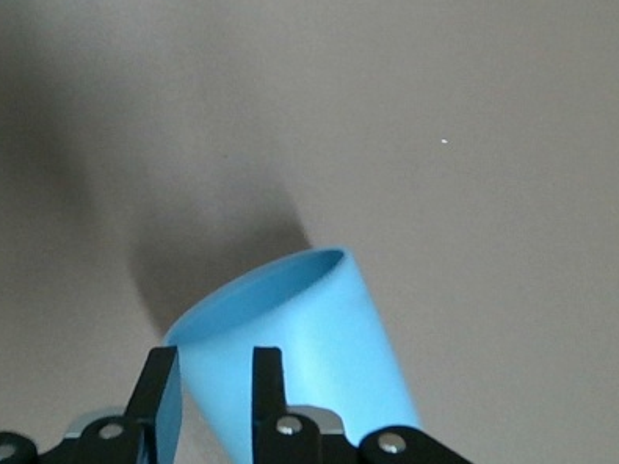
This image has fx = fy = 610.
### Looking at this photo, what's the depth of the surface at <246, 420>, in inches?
7.2 in.

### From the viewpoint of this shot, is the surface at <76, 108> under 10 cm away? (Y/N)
N.

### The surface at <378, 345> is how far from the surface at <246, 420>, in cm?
4.9 cm.

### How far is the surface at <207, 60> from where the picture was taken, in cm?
25.5 cm.

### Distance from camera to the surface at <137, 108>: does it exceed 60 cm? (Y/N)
N.

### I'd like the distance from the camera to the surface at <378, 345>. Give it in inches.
8.0 in.

